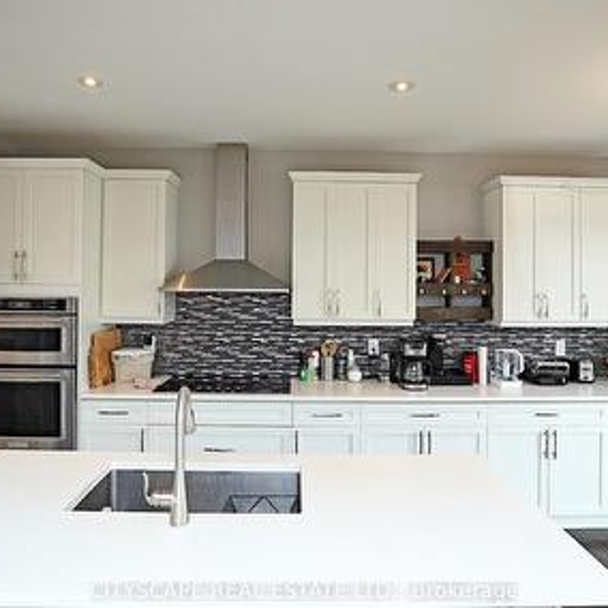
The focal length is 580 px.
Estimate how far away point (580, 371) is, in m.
4.27
